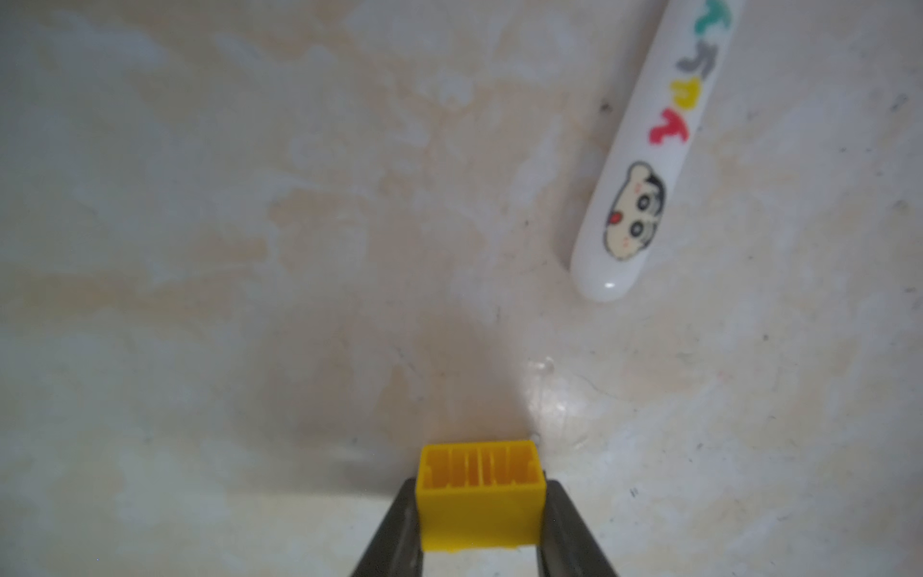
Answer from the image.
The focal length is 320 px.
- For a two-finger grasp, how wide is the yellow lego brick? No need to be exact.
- About 3 cm.
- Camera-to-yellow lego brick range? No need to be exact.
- Roughly 8 cm from the viewpoint.
